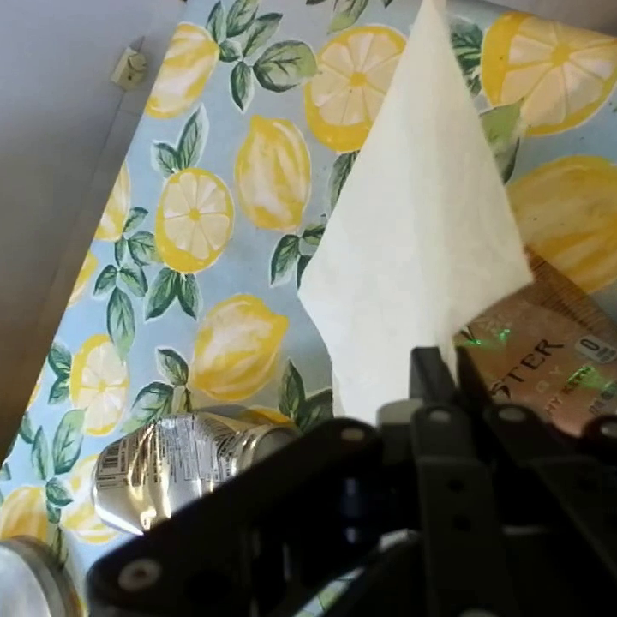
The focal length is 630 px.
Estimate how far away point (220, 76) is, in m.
0.441
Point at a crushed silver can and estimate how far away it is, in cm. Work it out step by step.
Pixel: (184, 452)
Edge pixels: (95, 506), (256, 413)
Apparent span = √((256 − 95)² + (506 − 413)²) = 186 px
Physical span ≈ 11.9 cm
Depth = focal length × physical span / apparent span = 630 × 11.9 / 186 = 40.3 cm
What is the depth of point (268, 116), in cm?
41.4
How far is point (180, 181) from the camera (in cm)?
45.8
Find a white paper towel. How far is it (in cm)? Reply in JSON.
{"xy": [416, 264], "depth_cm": 17.6}
